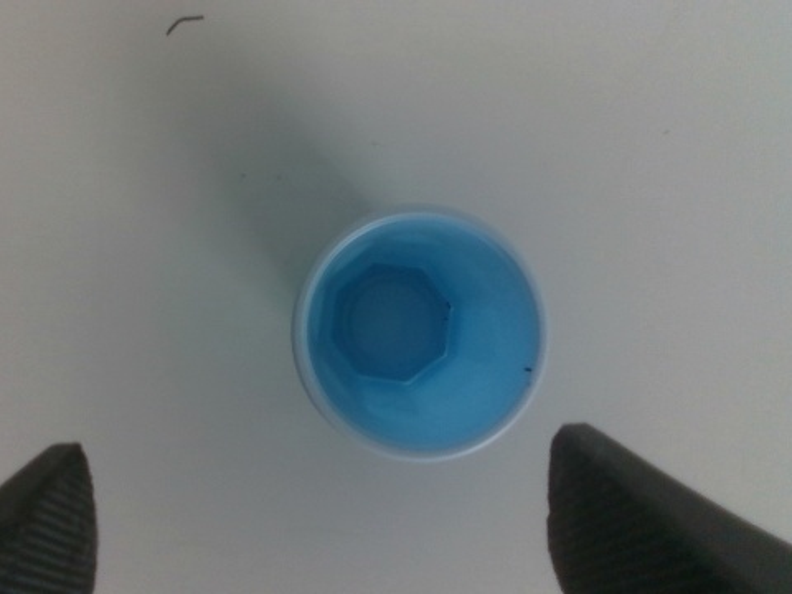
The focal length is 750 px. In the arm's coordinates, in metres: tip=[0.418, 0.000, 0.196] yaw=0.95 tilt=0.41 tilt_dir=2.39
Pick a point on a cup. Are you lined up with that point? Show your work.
Cup: pixel (419, 330)
Where the gripper would land: (295, 399)
Gap right in the picture: about 0.049 m
Gap up in the picture: about 0.024 m
Picture right, in the arm's axes = (cos(yaw), sin(yaw)) = (cos(0.95), sin(0.95)) = (0.582, 0.813)
Picture up, in the arm's axes = (-sin(yaw), cos(yaw)) = (-0.813, 0.582)
Move = gap right * picture right + gap up * picture up = 0.049 * (0.582, 0.813) + 0.024 * (-0.813, 0.582) = (0.009, 0.054) m
Target = tip + move = (0.418, 0.000) + (0.009, 0.054) = (0.427, 0.054) m
Length of the move = sqrt(0.009^2 + 0.054^2) = 0.055 m
Lined up (within 0.02 m)? 0.055 >= 0.02, so no
